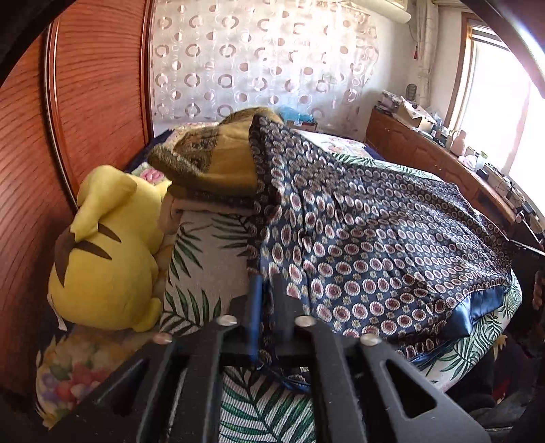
**Which is further into the scene, the leaf-print bedsheet at column 204, row 265 or the spot at pixel column 146, row 278?**
spot at pixel column 146, row 278

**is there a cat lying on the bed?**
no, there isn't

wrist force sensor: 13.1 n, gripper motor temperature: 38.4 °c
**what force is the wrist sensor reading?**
the wrist force sensor reads 13.1 n.

**Which one's nearer, the spot at pixel column 147, row 173 or the spot at pixel column 227, row 90?**
spot at pixel column 147, row 173

**Give me the difference in range between the spot at pixel column 346, row 148 and the spot at pixel column 262, row 162, the first being farther. (Unit: centimetres) A rough figure will do. Leave out the unit.**
105

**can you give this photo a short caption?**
gripper reaching over a bed in a sunlit bedroom

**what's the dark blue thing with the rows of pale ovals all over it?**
a patterned blanket or quilt

